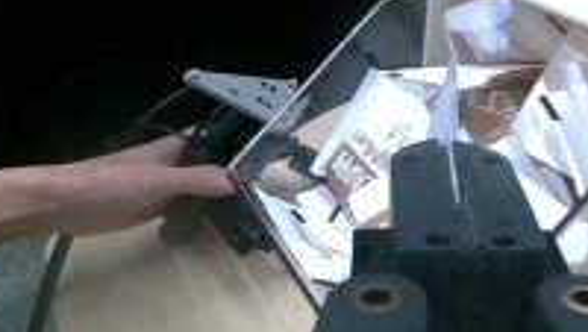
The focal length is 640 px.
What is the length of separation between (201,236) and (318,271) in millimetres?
337

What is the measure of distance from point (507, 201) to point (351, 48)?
0.177m

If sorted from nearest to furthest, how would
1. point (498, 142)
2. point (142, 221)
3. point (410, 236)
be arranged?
point (410, 236) < point (498, 142) < point (142, 221)

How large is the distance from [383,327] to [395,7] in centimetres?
21.2

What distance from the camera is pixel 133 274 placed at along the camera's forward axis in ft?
1.770

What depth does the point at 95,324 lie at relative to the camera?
1.660 ft

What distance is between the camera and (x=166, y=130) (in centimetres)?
49.4

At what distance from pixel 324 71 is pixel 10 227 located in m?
0.310

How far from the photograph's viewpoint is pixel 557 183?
195 mm

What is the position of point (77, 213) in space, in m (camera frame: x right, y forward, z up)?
(-0.148, 0.473, -0.033)

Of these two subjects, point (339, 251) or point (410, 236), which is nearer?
point (410, 236)

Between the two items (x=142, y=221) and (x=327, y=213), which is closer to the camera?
(x=327, y=213)

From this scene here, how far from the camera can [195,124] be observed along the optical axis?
47.7cm

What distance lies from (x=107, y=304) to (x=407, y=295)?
485mm

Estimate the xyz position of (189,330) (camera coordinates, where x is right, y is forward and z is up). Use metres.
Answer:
(-0.072, 0.474, -0.118)

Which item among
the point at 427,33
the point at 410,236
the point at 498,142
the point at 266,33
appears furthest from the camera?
the point at 266,33

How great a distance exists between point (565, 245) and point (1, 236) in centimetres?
41.6

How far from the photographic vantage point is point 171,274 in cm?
52.6

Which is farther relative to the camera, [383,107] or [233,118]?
[233,118]

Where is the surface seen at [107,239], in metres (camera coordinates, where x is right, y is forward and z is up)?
(-0.159, 0.587, -0.064)

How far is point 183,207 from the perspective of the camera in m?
0.530

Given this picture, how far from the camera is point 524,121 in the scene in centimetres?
19.7

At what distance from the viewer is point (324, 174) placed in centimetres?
26.7
